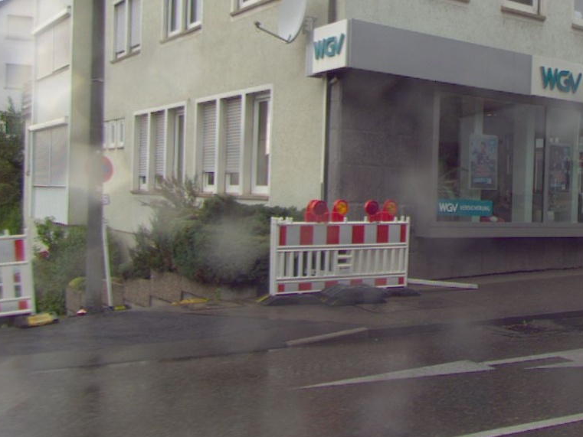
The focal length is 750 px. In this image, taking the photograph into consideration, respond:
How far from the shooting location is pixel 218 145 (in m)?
15.1

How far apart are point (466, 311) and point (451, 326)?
0.59 m

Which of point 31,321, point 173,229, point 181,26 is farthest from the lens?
point 181,26

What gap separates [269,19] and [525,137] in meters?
5.01

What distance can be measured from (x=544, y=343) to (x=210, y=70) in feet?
26.9

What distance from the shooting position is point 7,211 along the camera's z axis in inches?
1228

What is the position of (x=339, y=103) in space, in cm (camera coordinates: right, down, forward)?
(72, -163, 1109)

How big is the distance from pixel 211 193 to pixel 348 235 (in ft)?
13.7

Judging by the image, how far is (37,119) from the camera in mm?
24695

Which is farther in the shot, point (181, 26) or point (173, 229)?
point (181, 26)

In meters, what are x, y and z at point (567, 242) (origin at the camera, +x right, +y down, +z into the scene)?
(5.23, 0.46, 13.82)

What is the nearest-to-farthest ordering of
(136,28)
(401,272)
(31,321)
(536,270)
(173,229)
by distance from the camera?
(31,321), (401,272), (173,229), (536,270), (136,28)

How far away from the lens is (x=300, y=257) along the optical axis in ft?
33.8

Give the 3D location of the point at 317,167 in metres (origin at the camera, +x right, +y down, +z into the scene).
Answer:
(0.38, -0.68, 10.53)

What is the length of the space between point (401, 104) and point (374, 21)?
1.53 meters

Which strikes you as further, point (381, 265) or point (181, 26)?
point (181, 26)

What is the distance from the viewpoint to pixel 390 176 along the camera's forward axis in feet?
36.1

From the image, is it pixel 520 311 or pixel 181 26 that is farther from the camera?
pixel 181 26

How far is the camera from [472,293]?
413 inches

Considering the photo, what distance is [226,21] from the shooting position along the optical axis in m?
14.6

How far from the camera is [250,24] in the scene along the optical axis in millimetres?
13695

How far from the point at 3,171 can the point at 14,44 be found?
12.1 meters

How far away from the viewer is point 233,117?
579 inches
